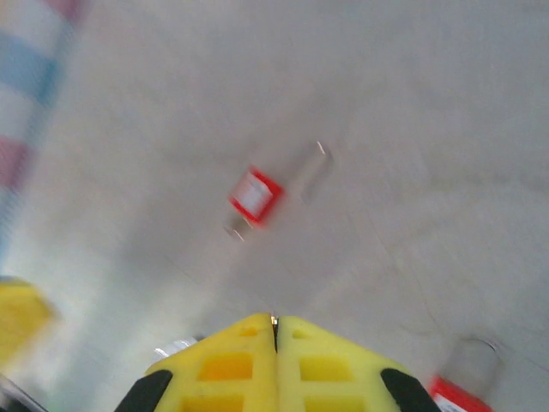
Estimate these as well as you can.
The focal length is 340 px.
If you measured from the camera, would the spot at (295, 47) or the spot at (504, 383) be closer?
=> spot at (504, 383)
Can you tell if the spot at (488, 196) is closer to the camera than the spot at (128, 35)?
=> Yes.
Checking: how far is the spot at (448, 18) from my camera right now in metres?
=> 0.308
What distance separates the spot at (99, 32) from the spot at (128, 35) in metres?
=> 0.083
How far does the spot at (99, 32) lie from the point of view of this shot in metres?
=> 0.572
